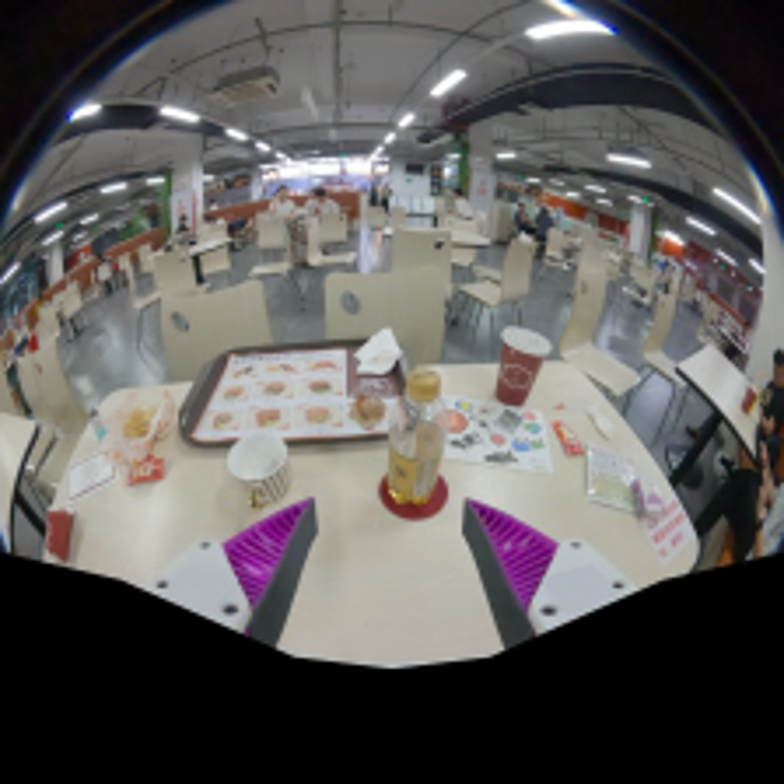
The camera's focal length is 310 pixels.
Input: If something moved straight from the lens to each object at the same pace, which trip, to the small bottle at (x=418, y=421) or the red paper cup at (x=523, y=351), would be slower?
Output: the red paper cup
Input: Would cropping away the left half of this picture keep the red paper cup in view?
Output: yes
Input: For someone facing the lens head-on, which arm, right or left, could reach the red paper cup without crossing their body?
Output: left
